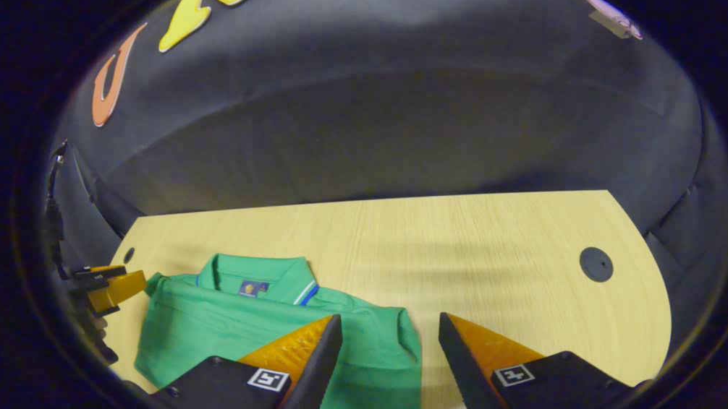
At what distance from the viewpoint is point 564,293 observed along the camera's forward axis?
0.501 feet

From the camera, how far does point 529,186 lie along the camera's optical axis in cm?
27.9

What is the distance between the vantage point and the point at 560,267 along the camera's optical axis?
17.8 cm

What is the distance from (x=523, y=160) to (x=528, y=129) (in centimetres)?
5.3

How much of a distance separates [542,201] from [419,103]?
235 millimetres

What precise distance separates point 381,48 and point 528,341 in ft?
1.103

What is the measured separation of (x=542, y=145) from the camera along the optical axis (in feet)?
0.735

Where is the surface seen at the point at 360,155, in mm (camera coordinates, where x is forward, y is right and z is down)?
(278, -5, -68)

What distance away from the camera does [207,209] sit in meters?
0.382

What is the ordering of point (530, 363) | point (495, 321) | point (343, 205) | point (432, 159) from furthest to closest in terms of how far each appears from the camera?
point (343, 205)
point (432, 159)
point (495, 321)
point (530, 363)

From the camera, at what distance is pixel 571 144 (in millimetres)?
208

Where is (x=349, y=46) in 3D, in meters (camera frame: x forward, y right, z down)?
(0.176, -0.018, -0.176)

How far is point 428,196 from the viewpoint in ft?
1.028

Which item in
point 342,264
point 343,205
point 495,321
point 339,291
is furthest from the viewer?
point 343,205

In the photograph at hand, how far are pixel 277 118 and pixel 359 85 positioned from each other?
0.104 metres

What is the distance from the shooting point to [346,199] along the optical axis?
1.111 feet

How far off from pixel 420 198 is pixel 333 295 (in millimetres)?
186

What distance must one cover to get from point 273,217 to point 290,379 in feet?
0.965

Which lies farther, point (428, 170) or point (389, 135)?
point (428, 170)

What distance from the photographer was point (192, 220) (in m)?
0.368

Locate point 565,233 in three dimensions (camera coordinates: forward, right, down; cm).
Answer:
(21.1, 25.6, 3.7)

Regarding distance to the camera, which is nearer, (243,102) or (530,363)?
(530,363)

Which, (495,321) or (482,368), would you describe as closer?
(482,368)
